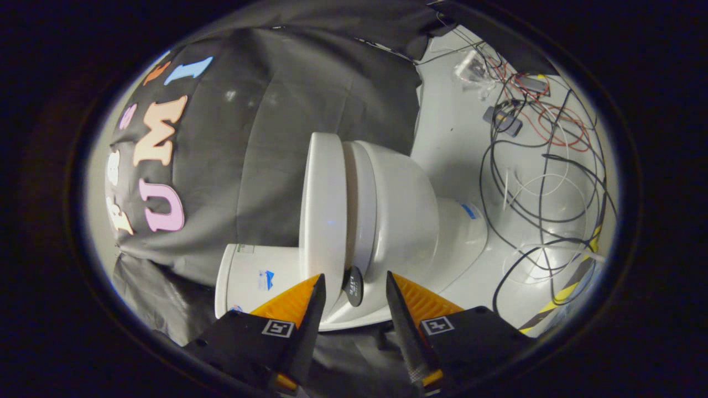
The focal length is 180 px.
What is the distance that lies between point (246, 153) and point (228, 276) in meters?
0.514

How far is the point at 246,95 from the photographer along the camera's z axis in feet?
1.615

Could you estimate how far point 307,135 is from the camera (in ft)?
2.111

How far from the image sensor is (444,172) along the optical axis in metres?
0.565

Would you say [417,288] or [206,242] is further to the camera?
[206,242]

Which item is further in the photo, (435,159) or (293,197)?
(293,197)

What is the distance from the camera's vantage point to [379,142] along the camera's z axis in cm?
72.6

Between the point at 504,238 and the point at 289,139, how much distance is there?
0.800 m

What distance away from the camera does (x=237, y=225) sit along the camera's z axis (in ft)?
2.156

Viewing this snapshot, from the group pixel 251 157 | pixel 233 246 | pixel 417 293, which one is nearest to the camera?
pixel 417 293

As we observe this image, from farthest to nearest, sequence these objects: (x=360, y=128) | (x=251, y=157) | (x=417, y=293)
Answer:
1. (x=360, y=128)
2. (x=251, y=157)
3. (x=417, y=293)

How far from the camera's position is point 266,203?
2.220 ft

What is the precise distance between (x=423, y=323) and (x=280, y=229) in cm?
76.2

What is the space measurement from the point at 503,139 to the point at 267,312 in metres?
0.593

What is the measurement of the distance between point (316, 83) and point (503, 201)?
81.4cm

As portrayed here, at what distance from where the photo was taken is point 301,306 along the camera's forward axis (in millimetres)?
93

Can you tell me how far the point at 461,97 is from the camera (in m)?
0.456

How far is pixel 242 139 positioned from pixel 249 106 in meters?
0.162

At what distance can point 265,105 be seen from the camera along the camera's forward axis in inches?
21.41

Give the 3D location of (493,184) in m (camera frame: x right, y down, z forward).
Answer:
(0.363, -0.066, 0.387)

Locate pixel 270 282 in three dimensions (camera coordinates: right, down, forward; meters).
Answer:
(-0.259, 0.259, 0.445)

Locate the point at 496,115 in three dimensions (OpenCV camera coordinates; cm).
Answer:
(39.7, -29.8, 33.8)
